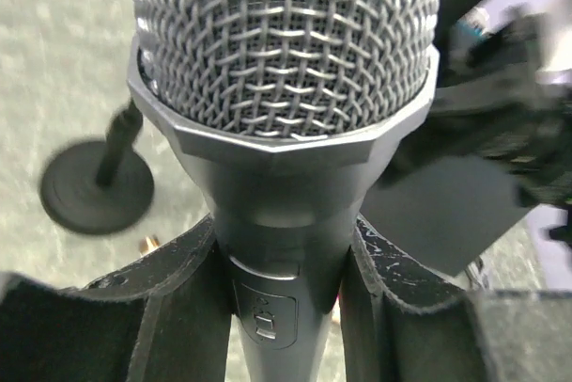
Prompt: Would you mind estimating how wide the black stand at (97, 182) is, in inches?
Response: It's about 4.2 inches across.

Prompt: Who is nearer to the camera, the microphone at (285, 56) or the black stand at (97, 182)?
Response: The microphone, I think.

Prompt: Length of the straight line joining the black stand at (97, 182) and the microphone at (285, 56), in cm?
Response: Estimated: 41.4 centimeters.

